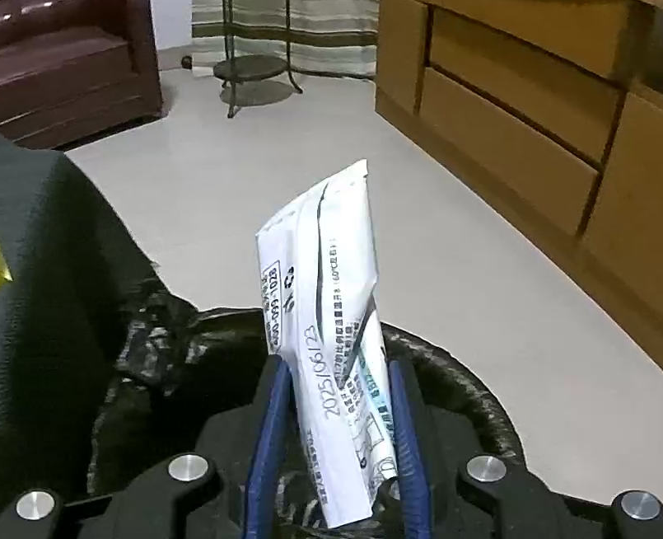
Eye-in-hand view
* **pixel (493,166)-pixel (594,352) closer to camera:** pixel (594,352)
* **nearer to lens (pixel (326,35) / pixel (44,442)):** pixel (44,442)
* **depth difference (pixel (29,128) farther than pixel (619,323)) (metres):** 0.5
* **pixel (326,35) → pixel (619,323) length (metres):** 1.5
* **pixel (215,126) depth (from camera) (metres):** 1.7
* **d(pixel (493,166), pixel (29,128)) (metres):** 1.4
